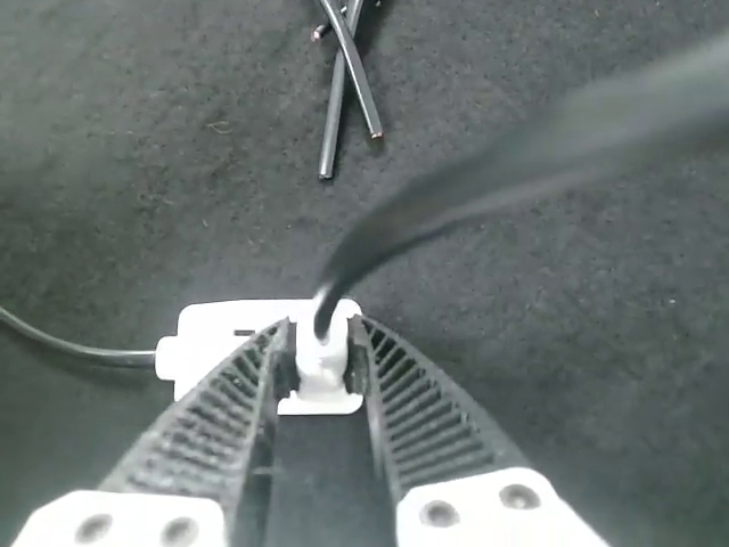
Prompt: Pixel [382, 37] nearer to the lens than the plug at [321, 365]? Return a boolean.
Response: false

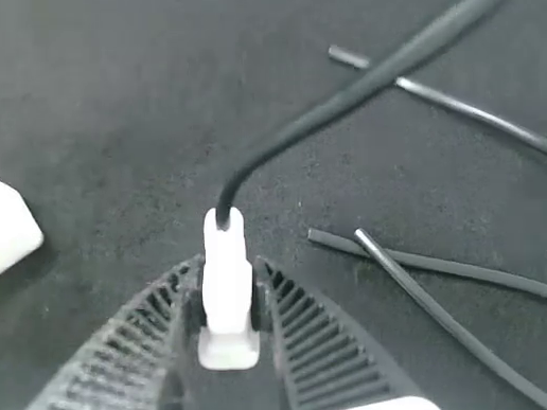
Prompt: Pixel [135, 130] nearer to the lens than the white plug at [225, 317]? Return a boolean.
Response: false

